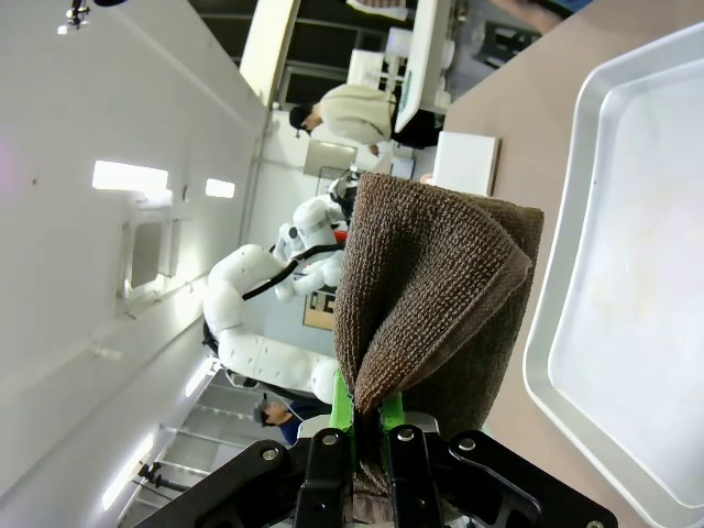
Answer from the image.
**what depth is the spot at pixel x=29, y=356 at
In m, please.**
1.63 metres

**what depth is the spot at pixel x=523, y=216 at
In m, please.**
0.12 metres

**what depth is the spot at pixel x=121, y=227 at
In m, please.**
2.50 metres

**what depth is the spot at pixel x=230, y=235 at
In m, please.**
5.13 metres

